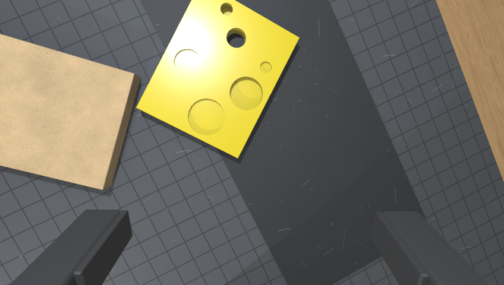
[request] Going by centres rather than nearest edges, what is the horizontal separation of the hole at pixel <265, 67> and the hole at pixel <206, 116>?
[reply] about 10.7 centimeters
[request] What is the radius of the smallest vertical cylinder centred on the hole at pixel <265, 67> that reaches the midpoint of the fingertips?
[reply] about 13.0 centimeters
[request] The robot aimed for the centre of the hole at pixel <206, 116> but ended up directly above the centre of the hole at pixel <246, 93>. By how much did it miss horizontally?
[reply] about 6.4 centimeters
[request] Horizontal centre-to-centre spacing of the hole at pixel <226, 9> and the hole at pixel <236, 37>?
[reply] about 4.0 centimeters
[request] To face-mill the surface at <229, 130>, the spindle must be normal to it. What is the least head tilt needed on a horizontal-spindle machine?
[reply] about 90°
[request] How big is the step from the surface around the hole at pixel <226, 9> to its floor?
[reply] about 1.8 centimeters
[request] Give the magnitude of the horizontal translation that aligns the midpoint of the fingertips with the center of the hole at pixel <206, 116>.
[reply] about 5.8 centimeters
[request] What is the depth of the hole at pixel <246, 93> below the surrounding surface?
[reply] about 0.9 centimeters
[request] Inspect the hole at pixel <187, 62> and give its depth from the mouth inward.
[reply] about 0.3 centimeters
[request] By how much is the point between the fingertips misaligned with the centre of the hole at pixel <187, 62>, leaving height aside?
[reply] about 13.4 centimeters
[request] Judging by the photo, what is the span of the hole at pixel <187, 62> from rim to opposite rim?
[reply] about 3.6 centimeters
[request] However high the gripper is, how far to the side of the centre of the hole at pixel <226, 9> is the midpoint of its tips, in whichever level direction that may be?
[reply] about 19.5 centimeters
